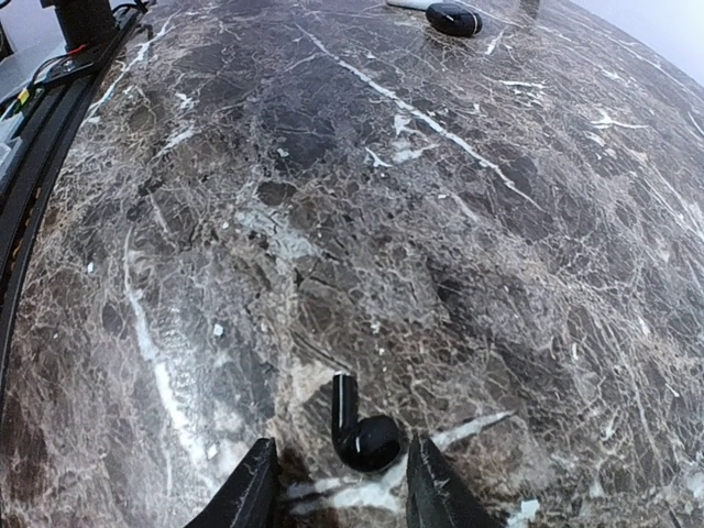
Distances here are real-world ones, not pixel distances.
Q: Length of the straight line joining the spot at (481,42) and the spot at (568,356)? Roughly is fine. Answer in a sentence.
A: The estimated distance from the spot at (568,356) to the spot at (481,42) is 0.29 m.
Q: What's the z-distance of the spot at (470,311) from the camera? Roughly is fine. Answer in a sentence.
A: The spot at (470,311) has a depth from the camera of 0.13 m.
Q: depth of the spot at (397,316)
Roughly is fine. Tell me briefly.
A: The spot at (397,316) is at a depth of 0.12 m.
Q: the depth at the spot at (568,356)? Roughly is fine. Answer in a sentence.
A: Looking through the camera, the spot at (568,356) is about 0.11 m away.
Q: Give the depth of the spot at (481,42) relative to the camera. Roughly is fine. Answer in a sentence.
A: From the look of it, the spot at (481,42) is 0.28 m from the camera.
